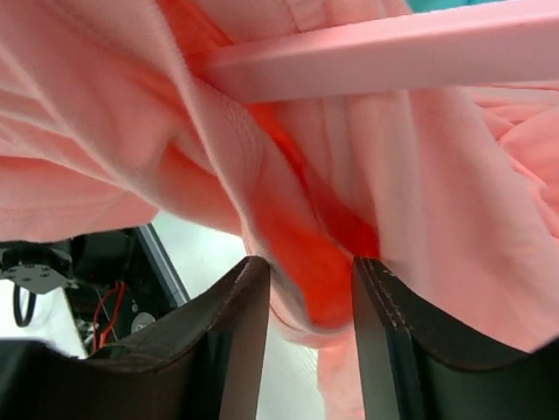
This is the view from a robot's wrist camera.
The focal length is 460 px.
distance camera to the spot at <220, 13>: 10.8 centimetres
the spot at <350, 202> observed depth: 14.2 centimetres
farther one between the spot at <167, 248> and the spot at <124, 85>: the spot at <167, 248>
